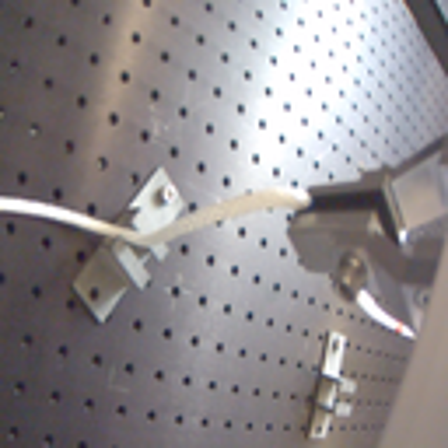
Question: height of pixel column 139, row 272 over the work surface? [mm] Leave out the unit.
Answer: 28

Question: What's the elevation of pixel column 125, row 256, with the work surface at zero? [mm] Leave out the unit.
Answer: 28

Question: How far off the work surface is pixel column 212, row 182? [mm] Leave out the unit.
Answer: 0

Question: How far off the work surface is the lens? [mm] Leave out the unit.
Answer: 237

